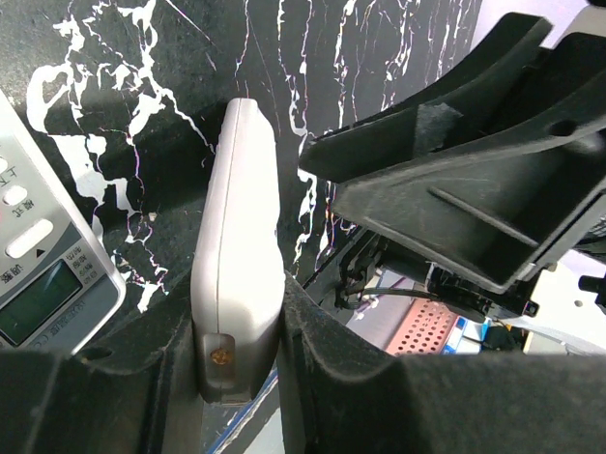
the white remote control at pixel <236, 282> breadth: 2.0 centimeters.
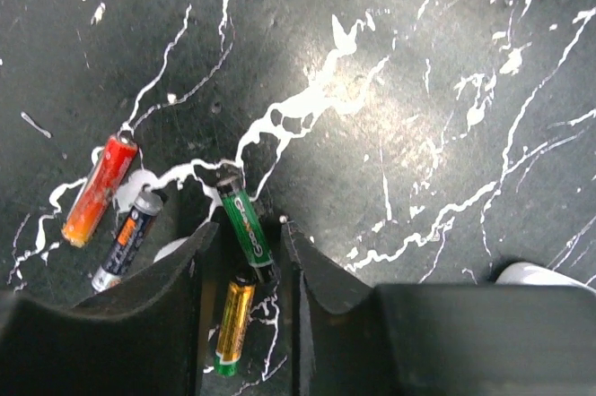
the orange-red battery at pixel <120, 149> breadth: 1.0 centimeters.
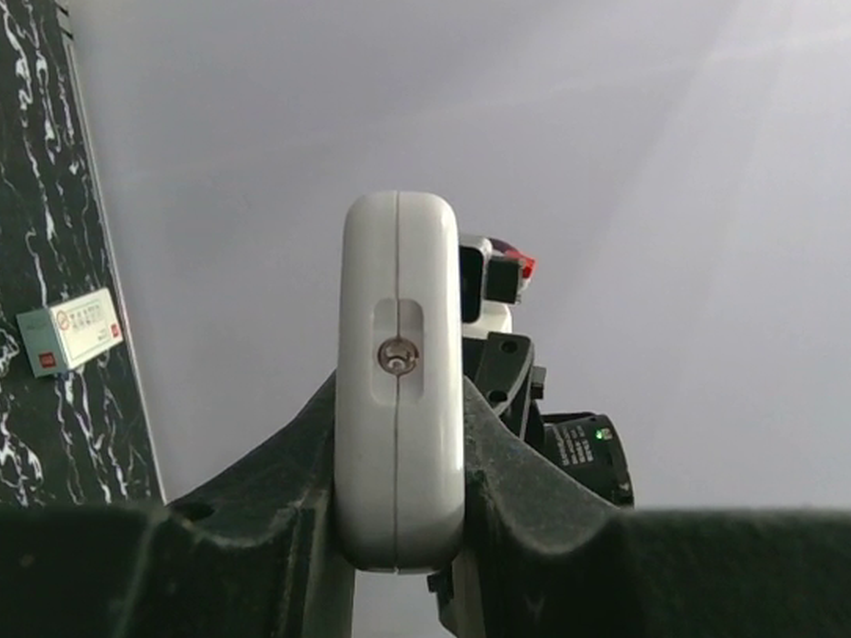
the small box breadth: 5.4 centimeters.
